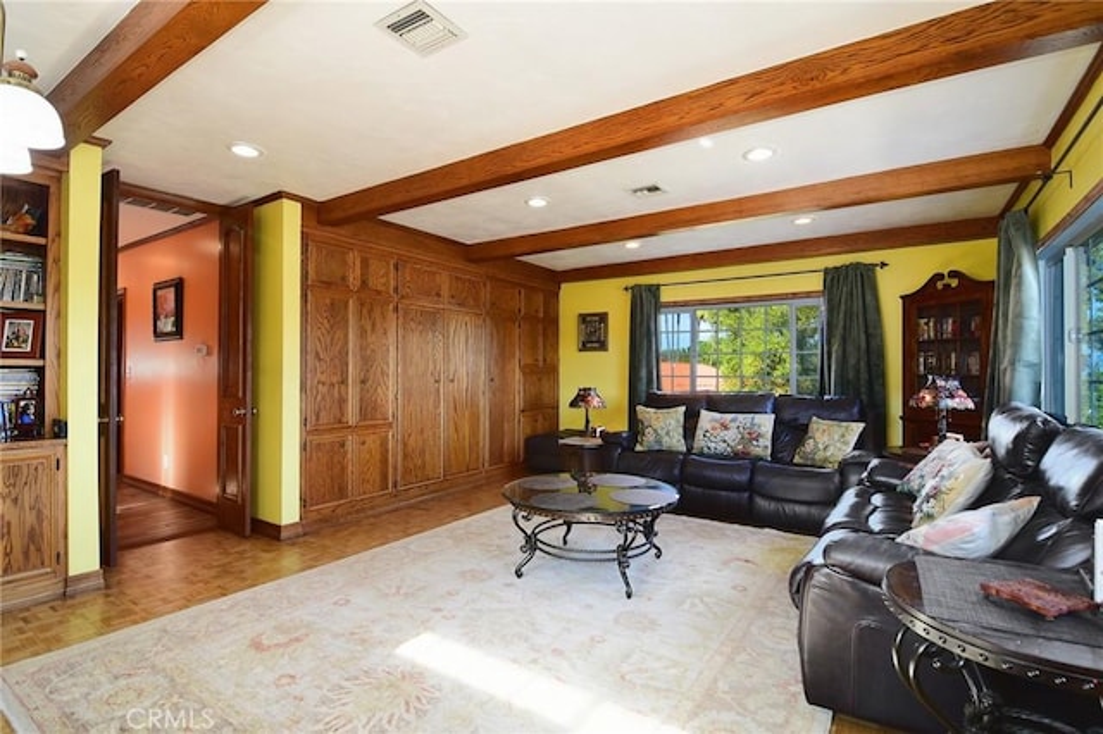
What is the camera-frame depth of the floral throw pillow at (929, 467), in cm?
300.4
